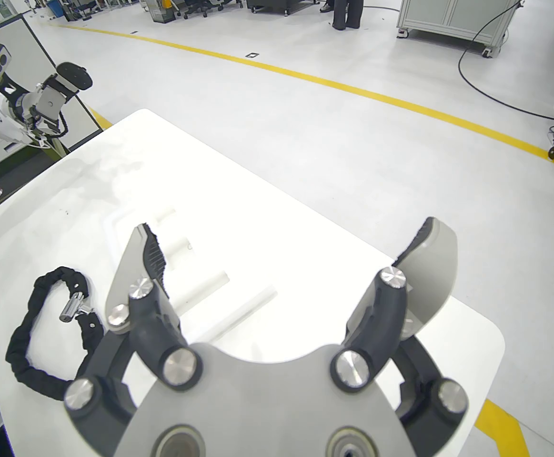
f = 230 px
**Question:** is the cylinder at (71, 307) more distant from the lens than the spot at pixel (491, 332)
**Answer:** yes

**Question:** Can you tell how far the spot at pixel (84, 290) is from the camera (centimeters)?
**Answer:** It's roughly 38.8 centimeters from the lens.

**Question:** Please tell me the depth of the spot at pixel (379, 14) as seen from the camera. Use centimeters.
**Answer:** Somewhere near 269.0 centimeters.

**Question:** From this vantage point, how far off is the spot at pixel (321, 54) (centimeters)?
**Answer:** The depth is 213.4 centimeters.

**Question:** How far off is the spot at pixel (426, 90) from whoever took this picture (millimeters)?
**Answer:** That's 1633 millimeters.

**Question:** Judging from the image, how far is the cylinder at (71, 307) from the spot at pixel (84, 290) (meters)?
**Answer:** I'd say 0.040 meters.

